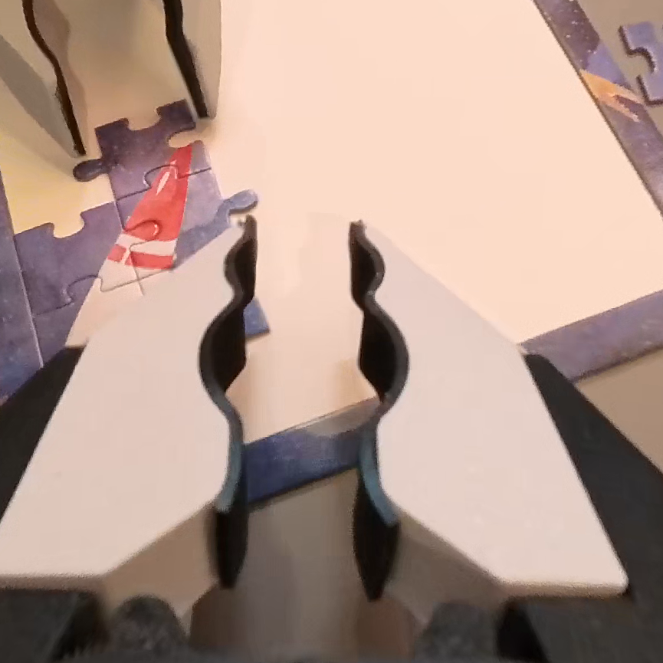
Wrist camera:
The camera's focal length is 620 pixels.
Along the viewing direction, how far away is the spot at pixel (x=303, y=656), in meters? Looks like 0.157 meters.
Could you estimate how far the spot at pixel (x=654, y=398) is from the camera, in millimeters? Looks like 177 millimeters.
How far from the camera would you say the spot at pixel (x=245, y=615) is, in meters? Estimated at 0.158 meters.
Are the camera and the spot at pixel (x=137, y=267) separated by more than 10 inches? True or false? False.
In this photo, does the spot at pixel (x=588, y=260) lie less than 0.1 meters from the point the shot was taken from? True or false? False.
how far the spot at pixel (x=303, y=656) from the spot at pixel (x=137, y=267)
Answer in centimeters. Close to 11.2 centimeters.
